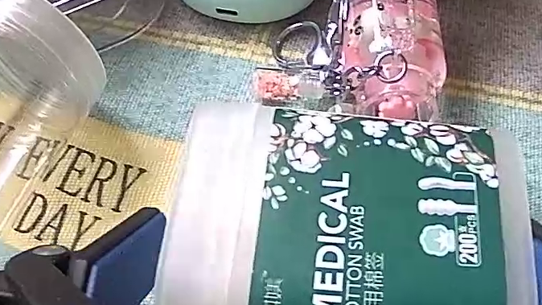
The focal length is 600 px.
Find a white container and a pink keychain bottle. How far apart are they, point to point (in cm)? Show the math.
White container: pixel (319, 247), depth ≈ 11.5 cm
Pink keychain bottle: pixel (391, 7), depth ≈ 19.1 cm
Offset across the image ≈ 6.0 cm
Depth offset = 19.1 - 11.5 = 7.6 cm
Total distance = √(offset across the image² + depth offset²) = √(6.0² + 7.6²) = 9.7 cm
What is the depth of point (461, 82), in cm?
21.0
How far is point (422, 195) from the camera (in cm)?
12.4
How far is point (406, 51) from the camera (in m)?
0.182
